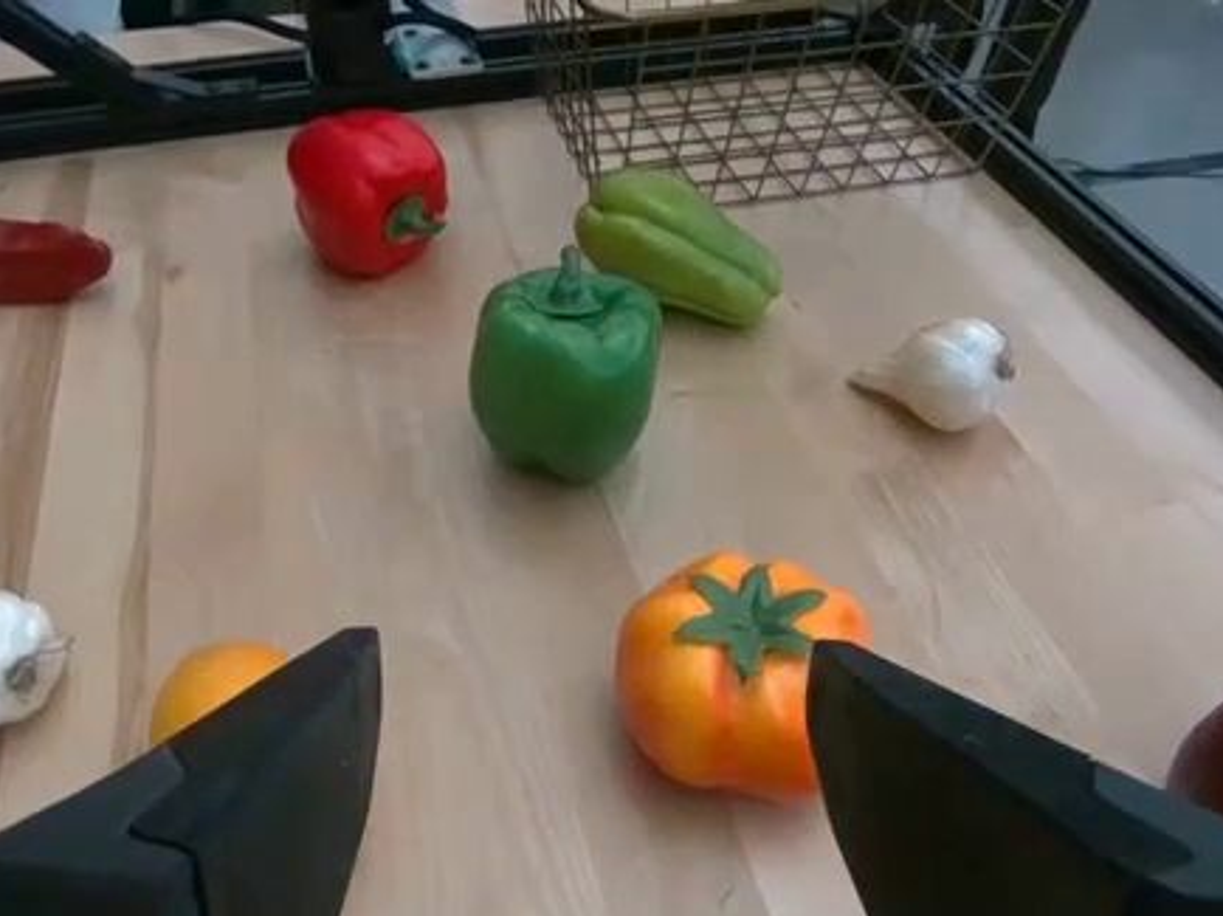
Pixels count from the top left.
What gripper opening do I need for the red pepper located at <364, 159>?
76 millimeters
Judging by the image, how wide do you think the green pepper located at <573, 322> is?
69 millimeters
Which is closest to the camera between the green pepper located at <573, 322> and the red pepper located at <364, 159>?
The green pepper
